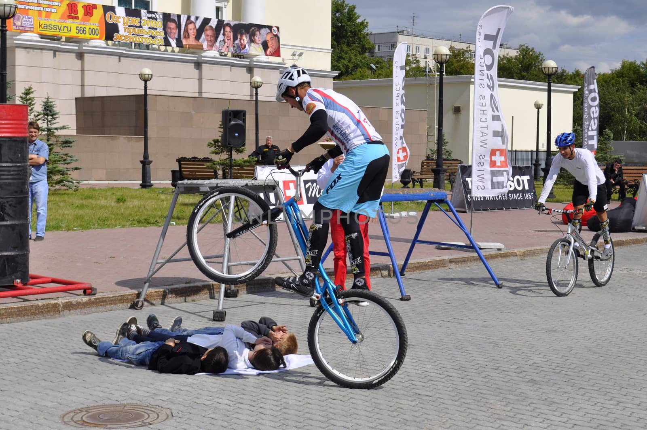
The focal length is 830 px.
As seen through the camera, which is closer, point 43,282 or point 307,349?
point 307,349

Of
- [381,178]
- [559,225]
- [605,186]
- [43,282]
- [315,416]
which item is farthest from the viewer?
[559,225]

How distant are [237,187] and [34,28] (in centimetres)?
3104

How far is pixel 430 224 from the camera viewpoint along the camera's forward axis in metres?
18.4

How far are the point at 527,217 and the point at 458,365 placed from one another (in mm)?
15366

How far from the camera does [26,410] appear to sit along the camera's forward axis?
4973 millimetres

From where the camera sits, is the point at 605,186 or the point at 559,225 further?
the point at 559,225

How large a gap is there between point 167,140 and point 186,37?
27.2ft

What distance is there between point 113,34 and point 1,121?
31.3 meters

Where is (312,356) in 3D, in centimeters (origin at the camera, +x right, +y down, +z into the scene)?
(-7, 95, 562)

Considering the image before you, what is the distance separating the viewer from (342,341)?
5.61 metres

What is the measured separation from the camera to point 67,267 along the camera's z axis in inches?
424

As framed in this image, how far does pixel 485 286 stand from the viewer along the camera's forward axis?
1073 cm

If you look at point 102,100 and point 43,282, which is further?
point 102,100

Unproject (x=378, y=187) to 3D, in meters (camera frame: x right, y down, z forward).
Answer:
(0.44, -0.22, 6.58)

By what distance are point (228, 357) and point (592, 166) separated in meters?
6.15

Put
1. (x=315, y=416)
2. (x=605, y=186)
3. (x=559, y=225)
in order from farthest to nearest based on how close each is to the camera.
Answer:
1. (x=559, y=225)
2. (x=605, y=186)
3. (x=315, y=416)

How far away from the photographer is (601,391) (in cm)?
559

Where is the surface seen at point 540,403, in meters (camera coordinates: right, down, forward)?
(1.38, 1.19, 5.28)

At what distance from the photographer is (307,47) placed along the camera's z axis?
53.8 meters

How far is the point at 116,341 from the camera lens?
21.4ft

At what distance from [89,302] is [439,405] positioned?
14.7 feet

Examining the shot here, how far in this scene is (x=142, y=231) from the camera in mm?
15492
